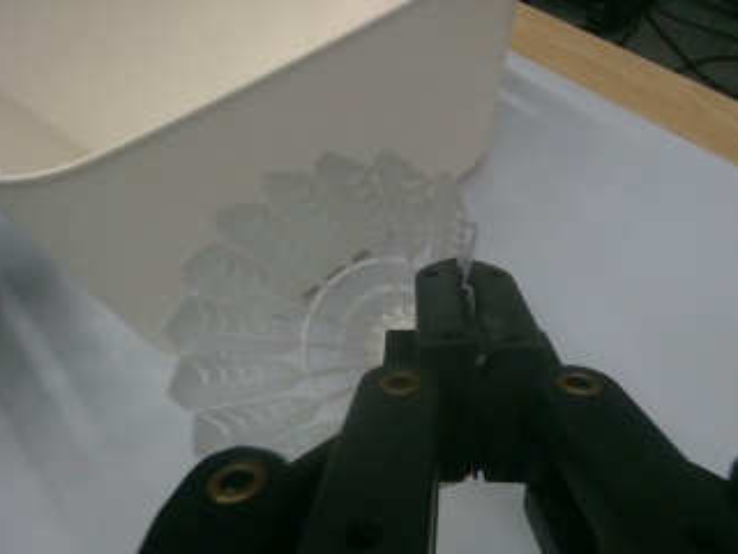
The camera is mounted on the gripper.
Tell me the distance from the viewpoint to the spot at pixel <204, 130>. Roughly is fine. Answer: approx. 17 cm
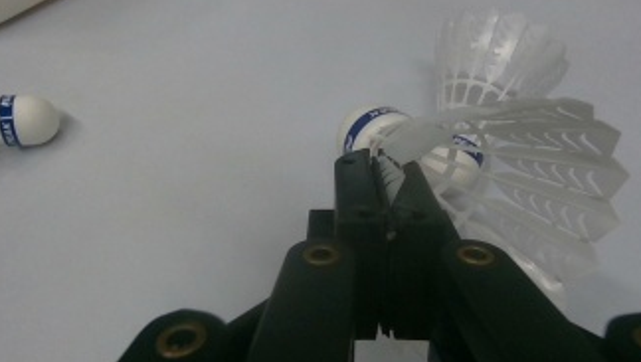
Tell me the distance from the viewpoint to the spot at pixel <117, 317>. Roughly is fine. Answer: approx. 18 cm
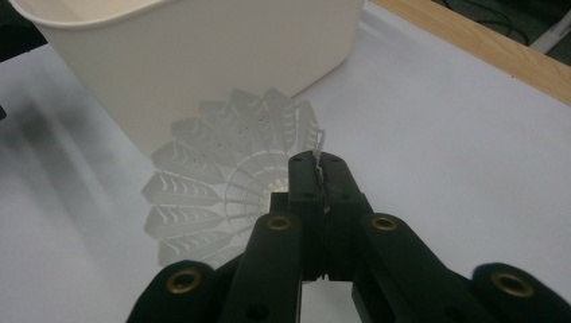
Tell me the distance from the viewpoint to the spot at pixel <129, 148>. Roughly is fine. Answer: approx. 27 cm
